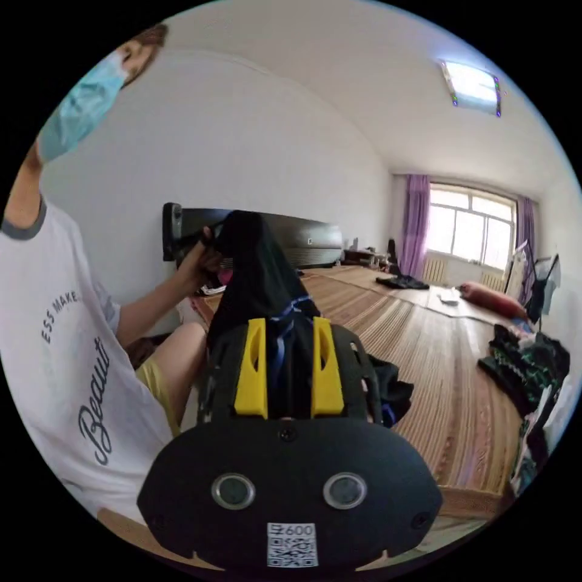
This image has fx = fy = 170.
[request] Which is farther from the spot the photo was taken from, the point at (338, 268) or the point at (241, 204)?
[reply] point at (338, 268)
[request] Which is farther from the spot the photo was taken from, the point at (255, 178) or the point at (412, 241)?
[reply] point at (412, 241)
[request] Which is farther from the spot the photo was taken from, the point at (388, 174) or the point at (230, 179)?
[reply] point at (388, 174)
[request] Depth to the point at (404, 269), please. Give it in m. Just the number.
[reply] 4.34
[request] What's the distance between the point at (412, 241) and the point at (230, 179)? Give it in m. Just the number.
[reply] 4.95
